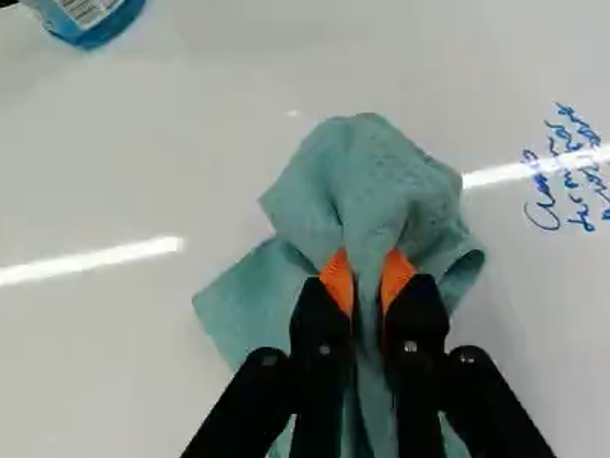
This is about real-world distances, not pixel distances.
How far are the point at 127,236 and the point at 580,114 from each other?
385mm

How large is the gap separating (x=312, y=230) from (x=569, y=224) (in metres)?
0.204

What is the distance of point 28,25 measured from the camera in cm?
43.5

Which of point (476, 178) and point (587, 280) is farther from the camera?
point (476, 178)

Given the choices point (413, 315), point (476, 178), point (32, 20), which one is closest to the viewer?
point (413, 315)

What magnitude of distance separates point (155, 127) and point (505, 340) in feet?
1.105

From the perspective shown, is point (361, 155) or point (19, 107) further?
point (19, 107)

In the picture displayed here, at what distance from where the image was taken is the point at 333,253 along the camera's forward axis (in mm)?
159

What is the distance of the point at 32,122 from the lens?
1.244ft

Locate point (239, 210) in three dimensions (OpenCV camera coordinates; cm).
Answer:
(-5.1, -1.6, 30.2)

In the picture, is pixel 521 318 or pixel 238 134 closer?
pixel 521 318

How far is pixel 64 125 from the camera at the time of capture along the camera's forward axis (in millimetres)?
370

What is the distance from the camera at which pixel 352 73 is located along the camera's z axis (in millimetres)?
326

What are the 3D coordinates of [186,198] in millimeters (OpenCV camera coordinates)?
(-95, -26, 315)

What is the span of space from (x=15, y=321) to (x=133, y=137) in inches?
6.58

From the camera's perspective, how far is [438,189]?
5.70 inches

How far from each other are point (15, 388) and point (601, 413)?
386mm

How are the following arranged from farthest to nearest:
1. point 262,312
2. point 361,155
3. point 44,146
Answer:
point 44,146
point 262,312
point 361,155

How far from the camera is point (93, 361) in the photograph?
28.4 centimetres

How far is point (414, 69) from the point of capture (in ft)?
1.031

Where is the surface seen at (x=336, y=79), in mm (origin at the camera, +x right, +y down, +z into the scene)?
(30, -139, 327)

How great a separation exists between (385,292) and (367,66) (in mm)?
266

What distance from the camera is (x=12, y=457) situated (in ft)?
0.893
